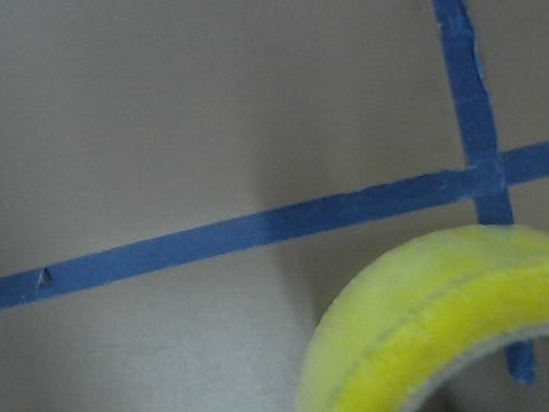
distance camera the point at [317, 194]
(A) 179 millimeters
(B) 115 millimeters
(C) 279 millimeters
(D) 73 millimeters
(A)
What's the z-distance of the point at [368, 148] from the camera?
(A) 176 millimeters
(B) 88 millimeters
(A)
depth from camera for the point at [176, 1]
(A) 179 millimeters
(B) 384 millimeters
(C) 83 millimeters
(A)
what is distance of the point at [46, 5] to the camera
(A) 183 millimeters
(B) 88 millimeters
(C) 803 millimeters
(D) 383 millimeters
(A)
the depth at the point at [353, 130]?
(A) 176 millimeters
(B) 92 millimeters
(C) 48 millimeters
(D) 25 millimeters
(A)
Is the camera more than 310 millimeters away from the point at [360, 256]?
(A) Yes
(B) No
(B)
